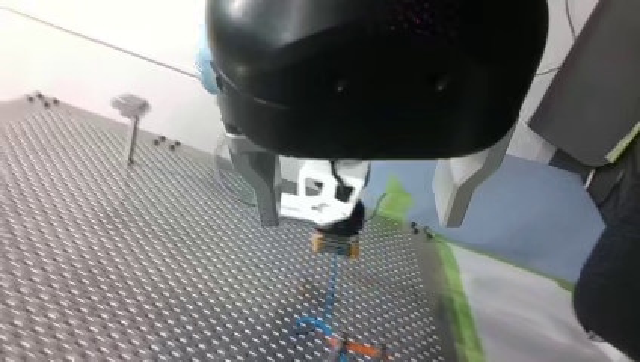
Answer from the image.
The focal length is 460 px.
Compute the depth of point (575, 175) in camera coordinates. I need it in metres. Roughly 1.367 m.
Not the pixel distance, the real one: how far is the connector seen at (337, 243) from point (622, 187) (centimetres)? Just about 97.1 cm.
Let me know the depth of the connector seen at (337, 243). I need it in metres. It's 0.640 m away.
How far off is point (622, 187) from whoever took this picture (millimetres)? That's 1221 mm.
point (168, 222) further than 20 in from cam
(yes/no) Yes
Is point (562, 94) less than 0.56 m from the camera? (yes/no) No
